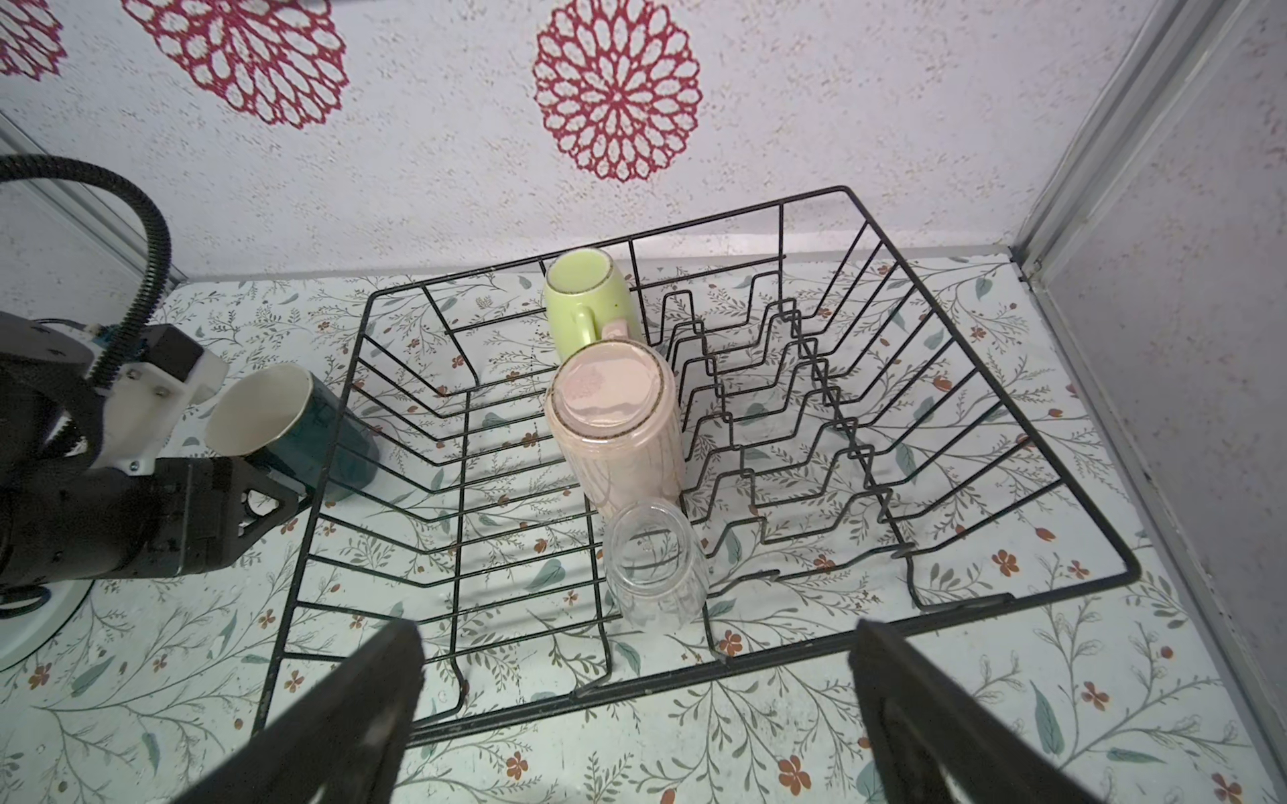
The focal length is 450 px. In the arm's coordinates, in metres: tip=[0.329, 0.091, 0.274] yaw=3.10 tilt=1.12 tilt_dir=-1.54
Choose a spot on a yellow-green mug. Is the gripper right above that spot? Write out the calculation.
Yellow-green mug: pixel (587, 294)
Where the gripper would land: (695, 721)
Gap right in the picture ≈ -0.056 m
Gap up in the picture ≈ 0.254 m
Picture right, in the arm's axes = (cos(yaw), sin(yaw)) = (cos(3.10), sin(3.10)) = (-0.999, 0.042)
Picture up, in the arm's axes = (-sin(yaw), cos(yaw)) = (-0.042, -0.999)
Move = gap right · picture right + gap up · picture up = -0.056 · (-0.999, 0.042) + 0.254 · (-0.042, -0.999) = (0.045, -0.256) m
New position = tip + move = (0.329, 0.091) + (0.045, -0.256) = (0.374, -0.165) m
Distance to move = √(0.045² + (-0.256)²) = 0.260 m
Lined up (within 0.02 m)? 0.260 ≥ 0.02, so no
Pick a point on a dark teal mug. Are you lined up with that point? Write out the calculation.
Dark teal mug: pixel (275, 414)
Where the gripper would land: (695, 721)
Gap right in the picture ≈ -0.330 m
Gap up in the picture ≈ 0.200 m
Picture right, in the arm's axes = (cos(yaw), sin(yaw)) = (cos(3.10), sin(3.10)) = (-0.999, 0.042)
Picture up, in the arm's axes = (-sin(yaw), cos(yaw)) = (-0.042, -0.999)
Move = gap right · picture right + gap up · picture up = -0.330 · (-0.999, 0.042) + 0.200 · (-0.042, -0.999) = (0.321, -0.214) m
New position = tip + move = (0.329, 0.091) + (0.321, -0.214) = (0.650, -0.123) m
Distance to move = √(0.321² + (-0.214)²) = 0.386 m
Lined up (within 0.02 m)? 0.386 ≥ 0.02, so no
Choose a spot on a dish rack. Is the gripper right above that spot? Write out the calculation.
Dish rack: pixel (873, 467)
Where the gripper would land: (695, 721)
Gap right in the picture ≈ 0.165 m
Gap up in the picture ≈ 0.164 m
Picture right, in the arm's axes = (cos(yaw), sin(yaw)) = (cos(3.10), sin(3.10)) = (-0.999, 0.042)
Picture up, in the arm's axes = (-sin(yaw), cos(yaw)) = (-0.042, -0.999)
Move = gap right · picture right + gap up · picture up = 0.165 · (-0.999, 0.042) + 0.164 · (-0.042, -0.999) = (-0.172, -0.157) m
New position = tip + move = (0.329, 0.091) + (-0.172, -0.157) = (0.157, -0.066) m
Distance to move = √((-0.172)² + (-0.157)²) = 0.233 m
Lined up (within 0.02 m)? 0.233 ≥ 0.02, so no
